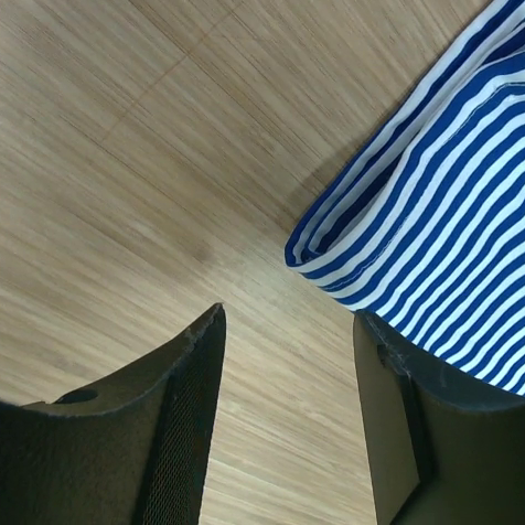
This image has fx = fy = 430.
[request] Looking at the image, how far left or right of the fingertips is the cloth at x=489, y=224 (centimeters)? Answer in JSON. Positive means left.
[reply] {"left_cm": -8.3}
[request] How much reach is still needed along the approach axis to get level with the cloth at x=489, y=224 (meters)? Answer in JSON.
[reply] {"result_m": 0.048}
